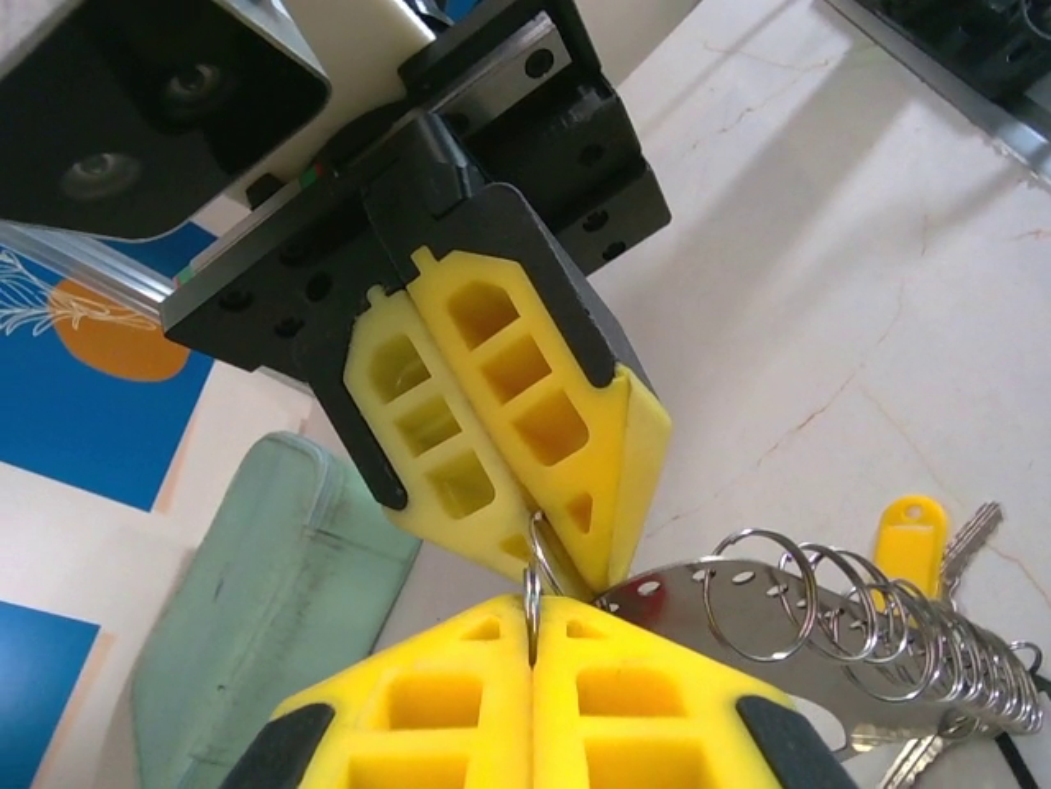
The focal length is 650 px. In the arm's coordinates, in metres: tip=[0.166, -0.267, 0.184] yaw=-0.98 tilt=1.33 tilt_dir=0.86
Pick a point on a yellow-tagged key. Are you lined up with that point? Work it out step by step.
Yellow-tagged key: at (907, 535)
Where the gripper would land, going straight down: below the picture
Gap right in the picture ≈ 0.011 m
Gap up in the picture ≈ 0.073 m
Picture right, in the arm's axes = (cos(yaw), sin(yaw)) = (cos(-0.98), sin(-0.98)) = (0.557, -0.830)
Picture up, in the arm's axes = (-sin(yaw), cos(yaw)) = (0.830, 0.557)
Move = gap right · picture right + gap up · picture up = 0.011 · (0.557, -0.830) + 0.073 · (0.830, 0.557) = (0.067, 0.032) m
Target = tip + move = (0.166, -0.267) + (0.067, 0.032) = (0.233, -0.235) m
Distance to move = √(0.067² + 0.032²) = 0.074 m
Lined up (within 0.02 m)? 0.074 ≥ 0.02, so no
